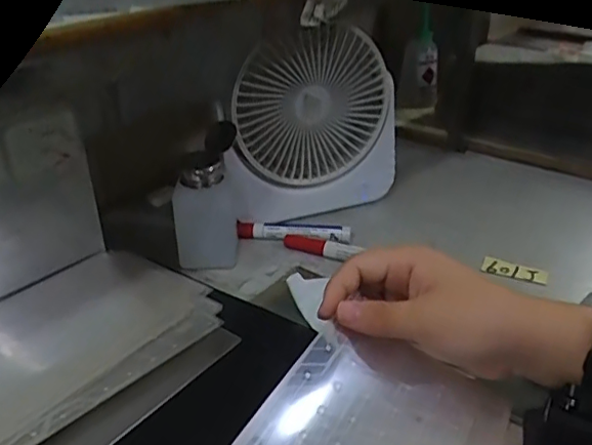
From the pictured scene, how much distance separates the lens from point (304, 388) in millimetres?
348

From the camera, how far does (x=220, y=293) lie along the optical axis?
526 mm

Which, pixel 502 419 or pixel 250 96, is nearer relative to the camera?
pixel 502 419

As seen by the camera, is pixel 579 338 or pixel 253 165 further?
pixel 253 165

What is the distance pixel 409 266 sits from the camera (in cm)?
36.5

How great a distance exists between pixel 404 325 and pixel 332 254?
8.18 inches

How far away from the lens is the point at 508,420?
1.250ft

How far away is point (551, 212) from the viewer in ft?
2.488

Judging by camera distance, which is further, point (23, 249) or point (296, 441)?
point (23, 249)

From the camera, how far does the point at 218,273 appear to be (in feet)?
1.817

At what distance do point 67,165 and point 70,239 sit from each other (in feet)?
0.224

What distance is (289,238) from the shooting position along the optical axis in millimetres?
588

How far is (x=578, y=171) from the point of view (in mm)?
729

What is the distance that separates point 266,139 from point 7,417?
347 mm

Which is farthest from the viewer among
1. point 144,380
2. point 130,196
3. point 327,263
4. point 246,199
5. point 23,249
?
point 130,196

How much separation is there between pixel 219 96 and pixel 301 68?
84 mm

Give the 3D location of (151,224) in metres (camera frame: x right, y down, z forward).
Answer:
(-0.157, 0.002, 0.635)

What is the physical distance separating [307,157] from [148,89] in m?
0.204

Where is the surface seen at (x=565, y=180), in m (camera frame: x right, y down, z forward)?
(0.342, -0.053, 0.742)

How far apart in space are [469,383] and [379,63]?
0.319 m

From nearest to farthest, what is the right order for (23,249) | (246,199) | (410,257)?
(410,257)
(23,249)
(246,199)

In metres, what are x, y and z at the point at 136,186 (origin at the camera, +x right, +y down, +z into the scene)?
(-0.193, -0.044, 0.711)

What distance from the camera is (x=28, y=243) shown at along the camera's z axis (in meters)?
0.483
